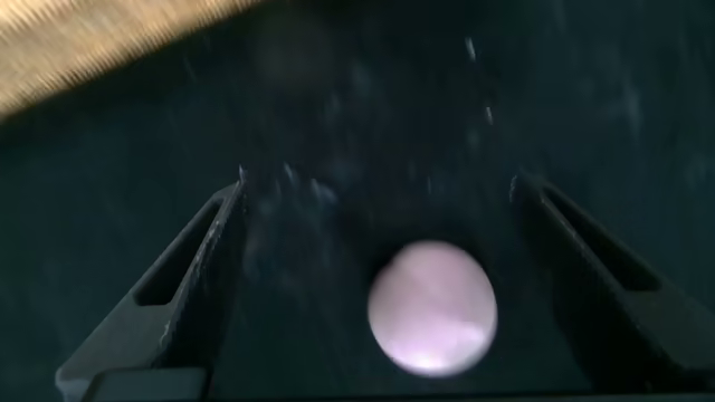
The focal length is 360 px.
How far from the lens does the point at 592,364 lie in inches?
3.27

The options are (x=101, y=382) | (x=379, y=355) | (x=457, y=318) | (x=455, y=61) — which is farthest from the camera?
(x=379, y=355)

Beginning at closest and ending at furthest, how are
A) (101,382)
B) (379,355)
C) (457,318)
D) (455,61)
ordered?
(101,382) → (457,318) → (455,61) → (379,355)

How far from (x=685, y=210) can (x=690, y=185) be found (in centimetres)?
1.5

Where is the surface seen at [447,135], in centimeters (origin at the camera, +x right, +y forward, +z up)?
(5.6, 20.8, 3.7)

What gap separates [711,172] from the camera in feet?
0.695

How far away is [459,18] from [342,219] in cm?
13.0

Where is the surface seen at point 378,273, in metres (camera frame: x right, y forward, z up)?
(0.017, 0.221, -0.045)

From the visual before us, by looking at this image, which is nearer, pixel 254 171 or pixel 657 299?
pixel 657 299

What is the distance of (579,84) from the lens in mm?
204

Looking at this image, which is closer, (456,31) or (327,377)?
(456,31)

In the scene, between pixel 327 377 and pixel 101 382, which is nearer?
pixel 101 382

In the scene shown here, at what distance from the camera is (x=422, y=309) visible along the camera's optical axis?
17.9 centimetres

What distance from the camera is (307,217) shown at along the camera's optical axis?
215 millimetres

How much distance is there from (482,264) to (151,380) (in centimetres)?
19.6

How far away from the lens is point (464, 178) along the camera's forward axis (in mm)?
212

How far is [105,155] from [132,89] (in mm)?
42

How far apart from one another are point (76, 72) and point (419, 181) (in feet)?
0.653

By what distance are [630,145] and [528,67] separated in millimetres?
77

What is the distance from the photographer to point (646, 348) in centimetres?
6.7

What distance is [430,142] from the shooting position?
20.8 cm

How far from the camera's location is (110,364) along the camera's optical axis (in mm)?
66

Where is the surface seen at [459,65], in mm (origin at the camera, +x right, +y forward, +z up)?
(61, 202, 75)
